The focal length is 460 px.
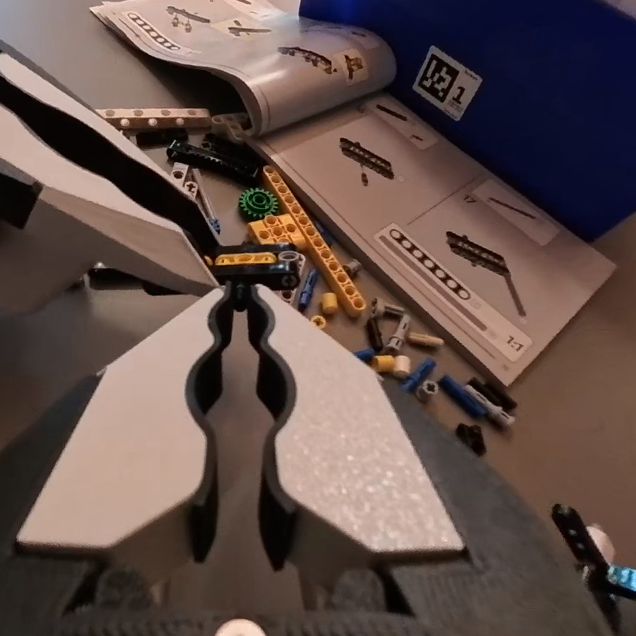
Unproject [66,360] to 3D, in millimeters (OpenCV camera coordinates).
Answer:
(-109, 18, 182)

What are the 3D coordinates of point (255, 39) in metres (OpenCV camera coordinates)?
(-0.047, -0.188, 0.316)

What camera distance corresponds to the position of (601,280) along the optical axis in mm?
295

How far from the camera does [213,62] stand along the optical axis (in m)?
0.271

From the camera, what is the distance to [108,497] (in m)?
0.065

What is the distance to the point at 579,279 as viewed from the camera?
292 millimetres

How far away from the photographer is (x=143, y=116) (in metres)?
0.259

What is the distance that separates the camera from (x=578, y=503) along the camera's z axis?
22.0cm

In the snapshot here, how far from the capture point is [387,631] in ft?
0.172

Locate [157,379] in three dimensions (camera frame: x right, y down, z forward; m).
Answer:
(-0.033, 0.012, 0.089)

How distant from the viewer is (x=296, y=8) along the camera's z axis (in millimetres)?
383

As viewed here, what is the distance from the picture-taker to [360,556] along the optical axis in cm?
6.5
